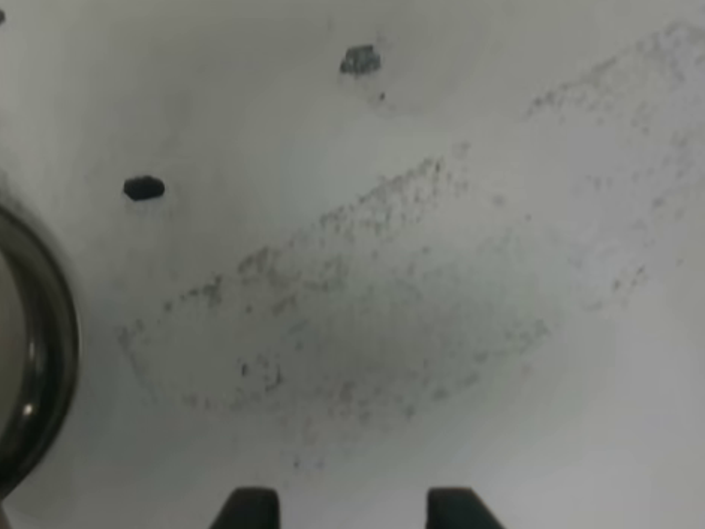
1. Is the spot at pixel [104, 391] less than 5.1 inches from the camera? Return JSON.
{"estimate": false}
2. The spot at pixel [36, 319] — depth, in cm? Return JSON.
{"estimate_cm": 22.4}
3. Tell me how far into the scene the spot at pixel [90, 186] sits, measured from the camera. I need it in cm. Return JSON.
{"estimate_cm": 24.8}
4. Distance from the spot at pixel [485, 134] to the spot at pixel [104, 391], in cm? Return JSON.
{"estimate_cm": 12.4}
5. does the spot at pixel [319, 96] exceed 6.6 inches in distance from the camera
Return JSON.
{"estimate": true}
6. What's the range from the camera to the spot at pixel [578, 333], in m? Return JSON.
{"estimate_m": 0.240}
